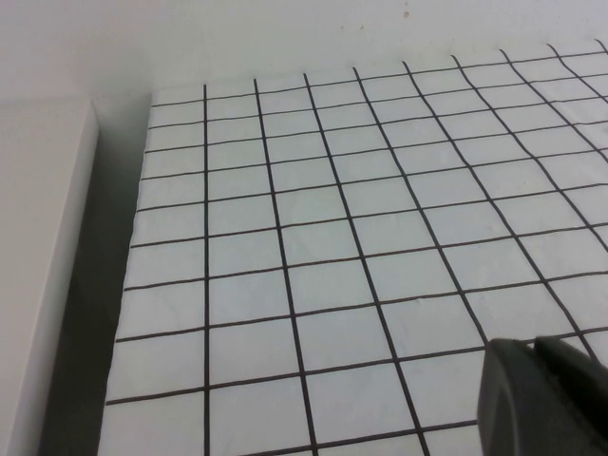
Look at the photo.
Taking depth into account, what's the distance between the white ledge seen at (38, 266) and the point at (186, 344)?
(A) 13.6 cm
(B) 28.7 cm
(A)
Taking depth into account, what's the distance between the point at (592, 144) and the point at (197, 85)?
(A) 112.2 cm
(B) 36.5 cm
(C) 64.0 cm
(B)
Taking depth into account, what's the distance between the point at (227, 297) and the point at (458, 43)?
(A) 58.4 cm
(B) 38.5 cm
(B)
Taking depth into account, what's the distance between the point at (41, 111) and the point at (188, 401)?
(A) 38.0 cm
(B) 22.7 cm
(A)
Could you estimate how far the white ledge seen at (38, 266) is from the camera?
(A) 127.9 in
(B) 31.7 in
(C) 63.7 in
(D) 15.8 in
(D)
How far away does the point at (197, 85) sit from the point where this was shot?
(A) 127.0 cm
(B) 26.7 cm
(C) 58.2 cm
(C)
